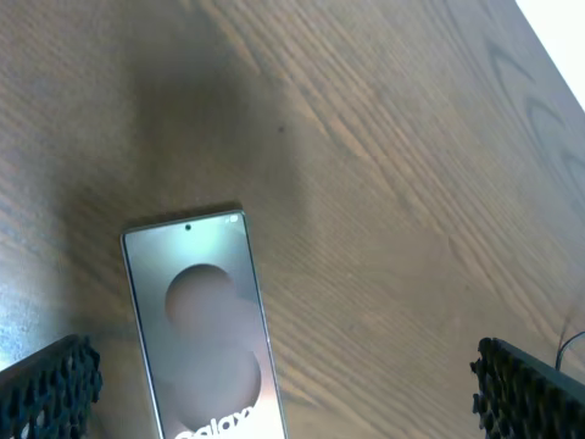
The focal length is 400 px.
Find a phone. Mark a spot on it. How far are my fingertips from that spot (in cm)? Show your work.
Where the fingertips would meet: at (291, 360), depth ≈ 9.5 cm
Phone: at (188, 255), depth ≈ 23.9 cm
Ahead = object depth − fingertip depth = 23.9 − 9.5 = 14.4 cm
Right of the fingertips ≈ -6.4 cm
Down from the fingertips ≈ -1.3 cm
Straight-line distance = √(ahead² + right² + down²) = √(14.4² + (-6.4)² + (-1.3)²) = 15.8 cm
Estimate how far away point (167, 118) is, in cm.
24.6
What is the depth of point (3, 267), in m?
0.196
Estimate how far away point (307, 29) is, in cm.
31.1
